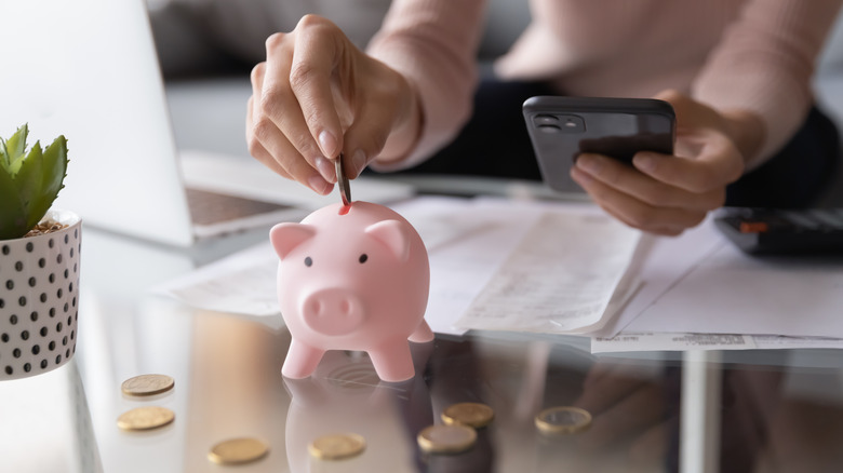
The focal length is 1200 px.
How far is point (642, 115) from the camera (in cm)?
59.8
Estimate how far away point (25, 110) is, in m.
0.718
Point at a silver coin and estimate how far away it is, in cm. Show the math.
Position in the image: (343, 180)
Opposite edges: (339, 153), (347, 204)
Size in the image = √((347 − 339)² + (204 − 153)²) = 52 px
Real size ≈ 2.4 cm
Depth = focal length × real size ÷ size in the image = 1200 × 2.4 ÷ 52 = 55.4 cm
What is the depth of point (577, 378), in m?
0.538
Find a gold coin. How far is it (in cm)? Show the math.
Position in the image: (238, 451)
Opposite edges: (208, 455), (268, 447)
Size in the image = √((268 − 208)² + (455 − 447)²) = 61 px
Real size ≈ 2.4 cm
Depth = focal length × real size ÷ size in the image = 1200 × 2.4 ÷ 61 = 47.2 cm
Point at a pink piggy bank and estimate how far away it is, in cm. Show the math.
Position in the image: (351, 287)
Opposite edges: (325, 207), (386, 380)
Size in the image = √((386 − 325)² + (380 − 207)²) = 183 px
Real size ≈ 8.0 cm
Depth = focal length × real size ÷ size in the image = 1200 × 8.0 ÷ 183 = 52.5 cm
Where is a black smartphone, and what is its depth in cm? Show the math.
Position in the image: (594, 132)
Opposite edges: (530, 138), (676, 121)
Size in the image = √((676 − 530)² + (138 − 121)²) = 147 px
Real size ≈ 7.7 cm
Depth = focal length × real size ÷ size in the image = 1200 × 7.7 ÷ 147 = 62.9 cm
